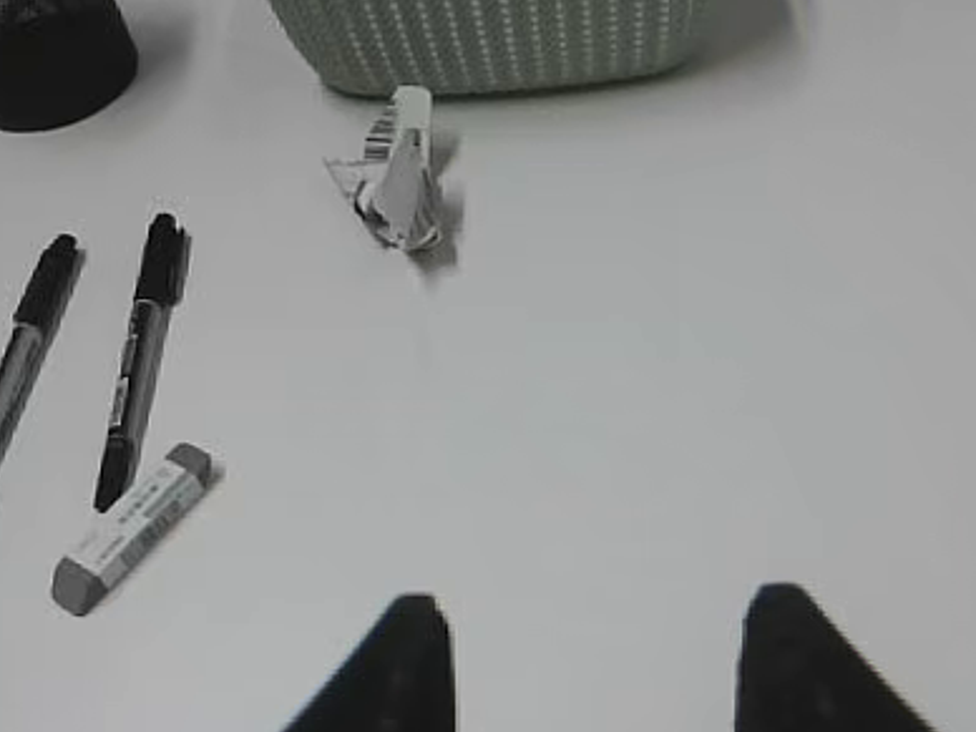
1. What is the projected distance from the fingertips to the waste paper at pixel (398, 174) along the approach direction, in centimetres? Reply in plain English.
35.0 centimeters in the pointing direction.
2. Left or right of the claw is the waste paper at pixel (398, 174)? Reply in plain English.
I'd say left.
